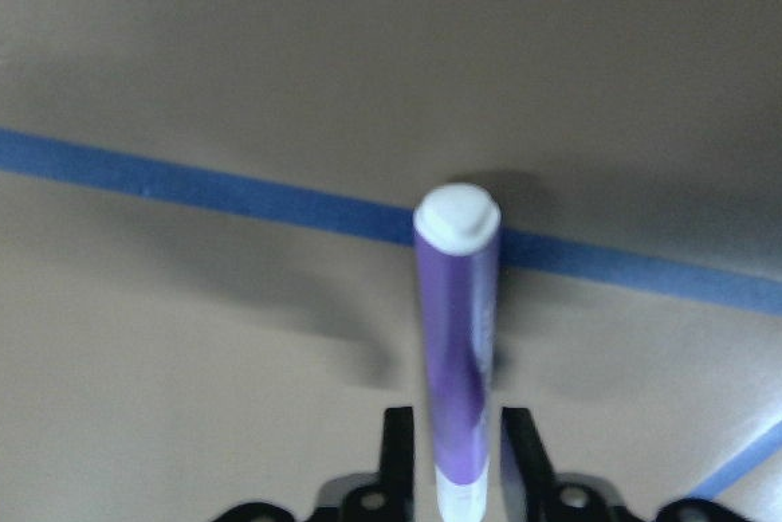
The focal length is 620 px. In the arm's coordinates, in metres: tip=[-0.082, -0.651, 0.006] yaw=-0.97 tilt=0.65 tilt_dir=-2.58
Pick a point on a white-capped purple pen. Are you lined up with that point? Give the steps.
White-capped purple pen: pixel (455, 348)
Where the gripper would land if lowered straight down: (463, 439)
Gap right in the image: about -0.004 m
Gap up in the image: about 0.042 m
Image right, in the arm's axes = (cos(yaw), sin(yaw)) = (cos(-0.97), sin(-0.97)) = (0.565, -0.825)
Image up, in the arm's axes = (-sin(yaw), cos(yaw)) = (0.825, 0.565)
Move = gap right * image right + gap up * image up = -0.004 * (0.565, -0.825) + 0.042 * (0.825, 0.565) = (0.032, 0.027) m
Goal = tip + move = (-0.082, -0.651) + (0.032, 0.027) = (-0.050, -0.624) m
Distance to move = sqrt(0.032^2 + 0.027^2) = 0.042 m
Lined up (within 0.02 m)? 0.042 >= 0.02, so no
